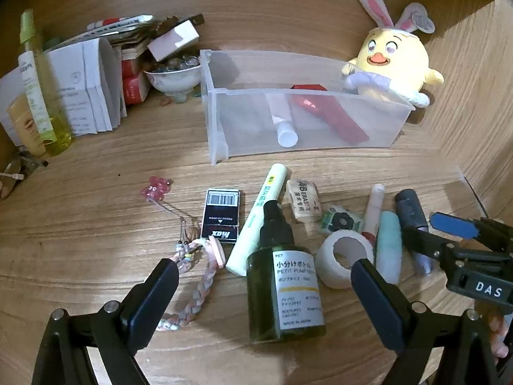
Looking at the dark green pump bottle at [285, 308], how wide is it? No need to be exact.
=> around 0.04 m
Can you tell me whether the white tape roll at [349, 243] or the dark green pump bottle at [285, 308] is closer to the camera?
=> the dark green pump bottle
How far does the white tube at [247, 242] lie from the point of view of this shot? No need to be exact.
=> around 0.14 m
